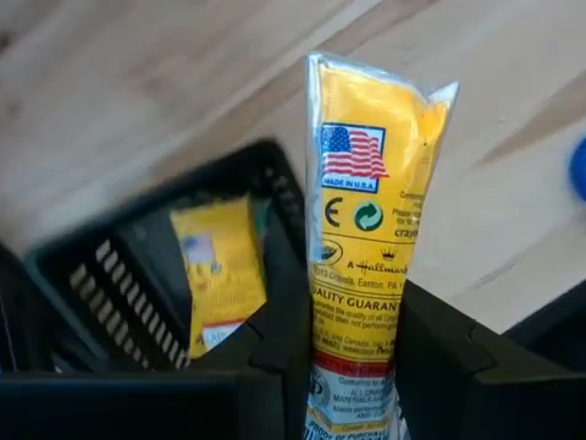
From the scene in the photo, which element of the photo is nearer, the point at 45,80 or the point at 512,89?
the point at 45,80

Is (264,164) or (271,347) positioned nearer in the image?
(271,347)

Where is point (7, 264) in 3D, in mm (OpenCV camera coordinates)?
(-142, 22, 200)

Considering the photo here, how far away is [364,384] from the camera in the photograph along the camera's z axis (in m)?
0.082

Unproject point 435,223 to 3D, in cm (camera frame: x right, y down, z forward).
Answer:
(8.6, 0.2, 23.6)

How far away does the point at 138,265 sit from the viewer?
0.211m

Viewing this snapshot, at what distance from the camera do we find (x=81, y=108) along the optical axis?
190mm

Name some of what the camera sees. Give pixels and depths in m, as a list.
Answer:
- yellow packet (213, 264): 0.190 m

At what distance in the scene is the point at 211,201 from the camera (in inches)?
7.26

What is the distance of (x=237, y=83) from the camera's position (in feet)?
0.641

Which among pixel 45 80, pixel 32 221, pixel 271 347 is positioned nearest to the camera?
pixel 271 347

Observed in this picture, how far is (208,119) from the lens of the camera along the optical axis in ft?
0.654

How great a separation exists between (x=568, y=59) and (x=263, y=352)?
242mm

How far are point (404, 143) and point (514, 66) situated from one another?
17.9 centimetres

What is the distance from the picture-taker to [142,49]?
0.185 metres

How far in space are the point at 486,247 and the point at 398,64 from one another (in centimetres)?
12.8

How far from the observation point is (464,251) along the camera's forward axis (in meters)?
0.245

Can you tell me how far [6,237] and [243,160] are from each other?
13.3 cm
